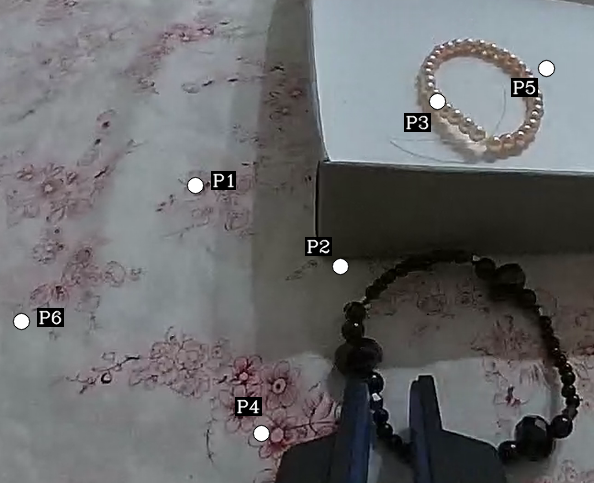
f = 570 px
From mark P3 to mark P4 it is 5.1 in.
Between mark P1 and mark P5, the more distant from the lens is mark P5.
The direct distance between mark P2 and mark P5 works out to 5.6 in.
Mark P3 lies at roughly 7.6 in from the camera.
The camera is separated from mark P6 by 5.6 in.
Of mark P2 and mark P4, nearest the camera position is mark P4.
